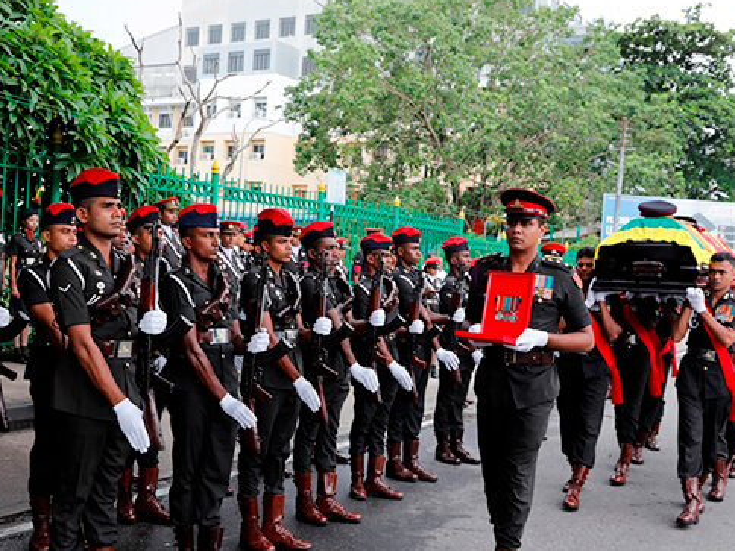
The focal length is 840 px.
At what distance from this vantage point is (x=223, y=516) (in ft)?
18.1

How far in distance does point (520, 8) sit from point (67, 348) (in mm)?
21784

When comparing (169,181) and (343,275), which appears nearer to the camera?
(343,275)

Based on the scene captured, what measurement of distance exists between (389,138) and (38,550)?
19949 mm

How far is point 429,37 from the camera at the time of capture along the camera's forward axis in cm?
2240

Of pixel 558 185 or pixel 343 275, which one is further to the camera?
pixel 558 185

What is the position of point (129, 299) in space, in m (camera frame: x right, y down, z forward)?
(-1.11, 0.11, 3.87)

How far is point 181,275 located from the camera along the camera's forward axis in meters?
4.28

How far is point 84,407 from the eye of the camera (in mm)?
3706

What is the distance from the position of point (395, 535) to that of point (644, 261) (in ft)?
9.89

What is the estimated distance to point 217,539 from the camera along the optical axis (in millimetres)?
4351

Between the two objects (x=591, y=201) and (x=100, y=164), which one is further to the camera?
(x=591, y=201)

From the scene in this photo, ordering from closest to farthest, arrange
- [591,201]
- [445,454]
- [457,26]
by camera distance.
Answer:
[445,454] < [457,26] < [591,201]

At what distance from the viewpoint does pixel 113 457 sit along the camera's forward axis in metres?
3.83

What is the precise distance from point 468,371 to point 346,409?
243cm

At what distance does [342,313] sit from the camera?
593 centimetres

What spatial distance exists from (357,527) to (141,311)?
231cm

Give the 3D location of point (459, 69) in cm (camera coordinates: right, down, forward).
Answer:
(234, -527, 2165)

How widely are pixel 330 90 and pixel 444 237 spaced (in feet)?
24.2

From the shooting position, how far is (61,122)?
381 inches

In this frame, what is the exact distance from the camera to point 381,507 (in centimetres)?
601

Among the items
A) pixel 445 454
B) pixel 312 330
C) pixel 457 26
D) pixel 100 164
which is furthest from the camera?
pixel 457 26

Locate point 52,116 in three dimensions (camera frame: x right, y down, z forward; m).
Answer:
(-3.60, -1.82, 9.49)
